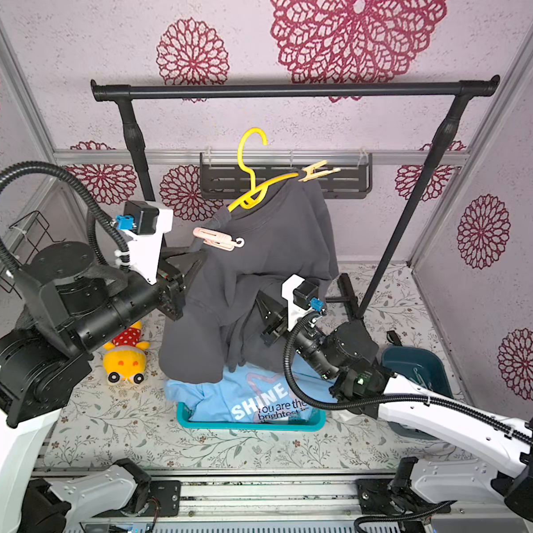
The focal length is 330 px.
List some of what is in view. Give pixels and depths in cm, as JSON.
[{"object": "teal laundry basket", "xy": [316, 426], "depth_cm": 76.3}]
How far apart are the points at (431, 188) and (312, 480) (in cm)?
93.3
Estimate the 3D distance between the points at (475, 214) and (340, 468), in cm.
80.8
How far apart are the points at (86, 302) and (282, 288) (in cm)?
27.3
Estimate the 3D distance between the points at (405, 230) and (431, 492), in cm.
53.9
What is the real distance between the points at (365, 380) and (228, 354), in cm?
28.5
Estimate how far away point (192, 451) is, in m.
0.83
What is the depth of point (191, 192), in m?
1.06
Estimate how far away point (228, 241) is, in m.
0.45
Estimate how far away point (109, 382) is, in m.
0.88
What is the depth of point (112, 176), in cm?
100.7
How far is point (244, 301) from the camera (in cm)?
58.0
